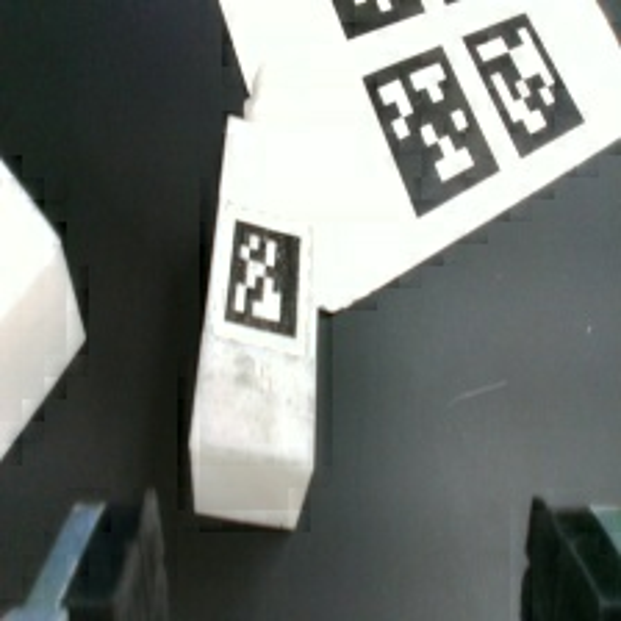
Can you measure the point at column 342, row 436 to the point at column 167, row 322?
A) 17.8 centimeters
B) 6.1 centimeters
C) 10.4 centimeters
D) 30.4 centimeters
B)
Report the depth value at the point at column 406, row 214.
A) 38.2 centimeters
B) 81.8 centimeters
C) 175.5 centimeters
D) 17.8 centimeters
D)
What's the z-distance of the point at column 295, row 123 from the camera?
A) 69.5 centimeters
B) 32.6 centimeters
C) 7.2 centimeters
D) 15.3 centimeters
D)
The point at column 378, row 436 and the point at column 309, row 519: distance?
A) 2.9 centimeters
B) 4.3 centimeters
A)
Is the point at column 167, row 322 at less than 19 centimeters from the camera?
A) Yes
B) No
A)
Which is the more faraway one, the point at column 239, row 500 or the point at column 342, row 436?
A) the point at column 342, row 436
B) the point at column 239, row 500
A)
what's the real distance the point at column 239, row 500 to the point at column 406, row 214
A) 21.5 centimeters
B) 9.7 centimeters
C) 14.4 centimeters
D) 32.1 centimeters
B)
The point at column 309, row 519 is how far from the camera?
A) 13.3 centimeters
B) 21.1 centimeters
A)
